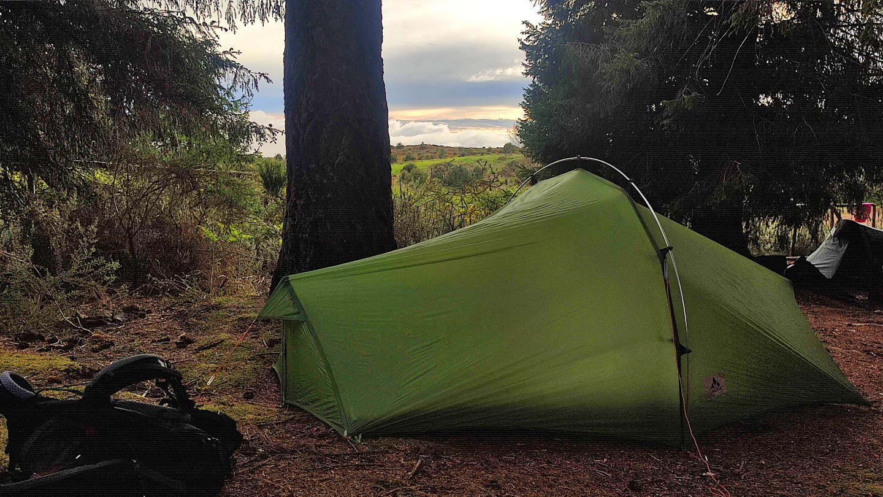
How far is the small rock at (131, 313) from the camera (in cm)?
528.9
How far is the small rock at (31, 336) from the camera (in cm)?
445.7
